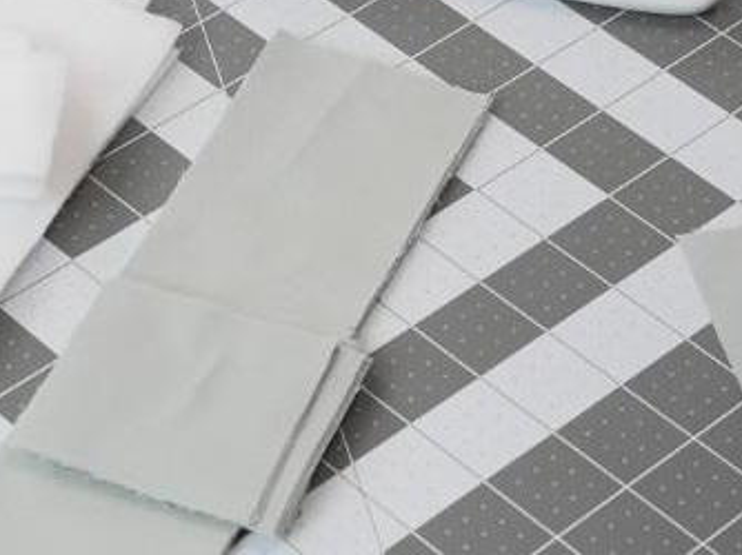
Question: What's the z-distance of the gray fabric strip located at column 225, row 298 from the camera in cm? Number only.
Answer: 98.5

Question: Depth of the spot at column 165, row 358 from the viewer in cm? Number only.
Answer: 96.9

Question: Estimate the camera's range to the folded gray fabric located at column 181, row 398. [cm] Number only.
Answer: 96.0

